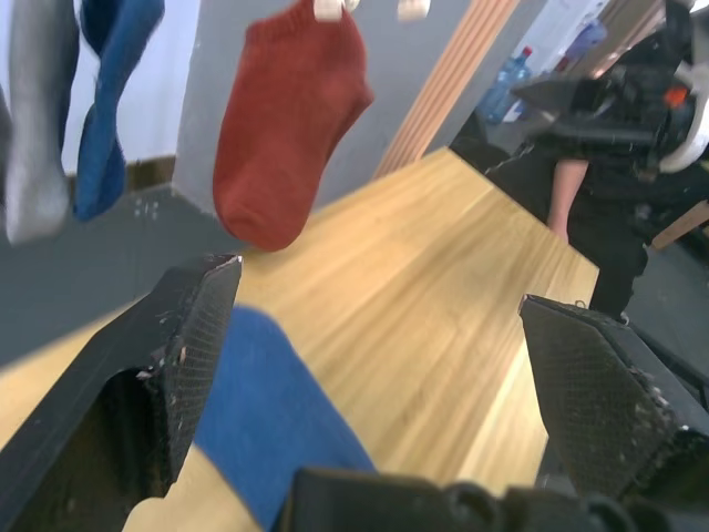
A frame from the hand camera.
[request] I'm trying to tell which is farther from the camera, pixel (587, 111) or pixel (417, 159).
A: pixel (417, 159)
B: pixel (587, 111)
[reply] A
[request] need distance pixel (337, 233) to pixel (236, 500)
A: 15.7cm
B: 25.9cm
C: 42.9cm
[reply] B
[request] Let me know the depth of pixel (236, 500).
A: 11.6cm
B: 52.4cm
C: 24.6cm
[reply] C
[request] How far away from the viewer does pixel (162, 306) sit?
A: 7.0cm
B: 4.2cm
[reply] A
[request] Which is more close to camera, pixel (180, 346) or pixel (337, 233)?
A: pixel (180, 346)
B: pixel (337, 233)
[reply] A
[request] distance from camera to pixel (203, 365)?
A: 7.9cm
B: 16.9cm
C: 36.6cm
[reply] A
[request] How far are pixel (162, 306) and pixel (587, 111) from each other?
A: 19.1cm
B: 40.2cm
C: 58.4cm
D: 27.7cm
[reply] D
